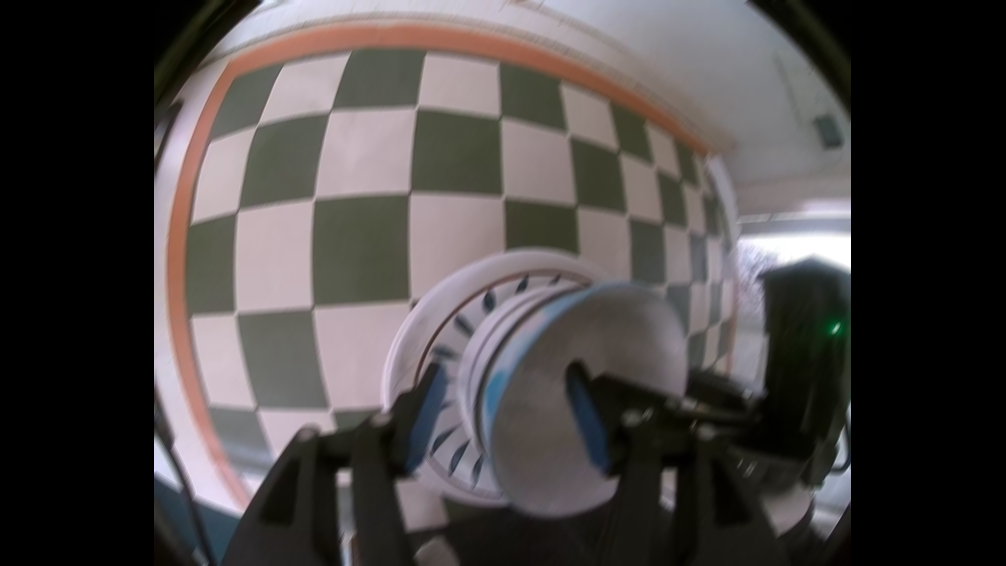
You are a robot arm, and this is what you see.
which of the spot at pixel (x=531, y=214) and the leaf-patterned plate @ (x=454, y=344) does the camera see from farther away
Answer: The spot at pixel (x=531, y=214).
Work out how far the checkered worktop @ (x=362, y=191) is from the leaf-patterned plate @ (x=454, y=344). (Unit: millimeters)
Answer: Around 129 millimeters.
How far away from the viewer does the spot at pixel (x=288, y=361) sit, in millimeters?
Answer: Around 147 millimeters.
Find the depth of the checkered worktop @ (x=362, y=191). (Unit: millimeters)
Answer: Around 166 millimeters.
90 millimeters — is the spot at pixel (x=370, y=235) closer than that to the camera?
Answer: Nope.
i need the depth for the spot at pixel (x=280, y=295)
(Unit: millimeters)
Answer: Around 144 millimeters.
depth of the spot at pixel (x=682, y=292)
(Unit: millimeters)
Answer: Around 324 millimeters.
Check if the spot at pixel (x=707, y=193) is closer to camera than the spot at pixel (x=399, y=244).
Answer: Nope.
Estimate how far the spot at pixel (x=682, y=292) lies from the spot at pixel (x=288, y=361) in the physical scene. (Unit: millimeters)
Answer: Around 456 millimeters.
